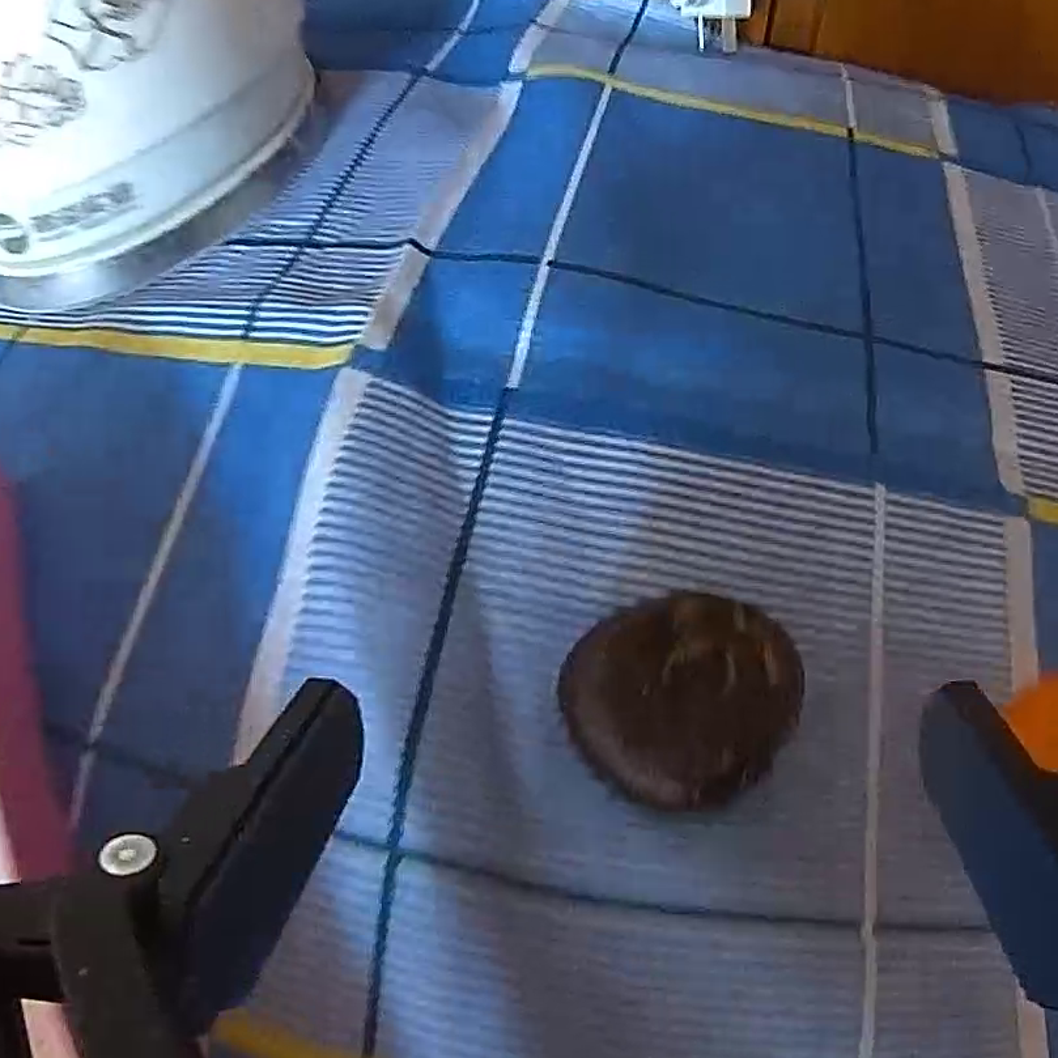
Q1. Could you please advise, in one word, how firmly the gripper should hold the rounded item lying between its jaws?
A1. Gently

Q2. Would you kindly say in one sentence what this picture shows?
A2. A rounded dark brown object lies on a checked cloth between two black gripper jaws, with a white container in the background.

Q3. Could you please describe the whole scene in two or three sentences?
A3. The view looks down at a surface covered by a blue and white checked cloth with yellow lines. A dark brown, rounded object sits between two black gripper jaws, and a white container with printed markings stands at the upper left. Part of something pink shows at the left edge, a bit of orange at the right edge, and a brown wooden-looking surface at the top right.

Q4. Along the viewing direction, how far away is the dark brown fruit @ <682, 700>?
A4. About 13.9 cm.

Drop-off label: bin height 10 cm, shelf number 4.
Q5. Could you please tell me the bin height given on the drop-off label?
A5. 10 cm

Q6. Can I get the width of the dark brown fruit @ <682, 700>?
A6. About 4.4 cm.

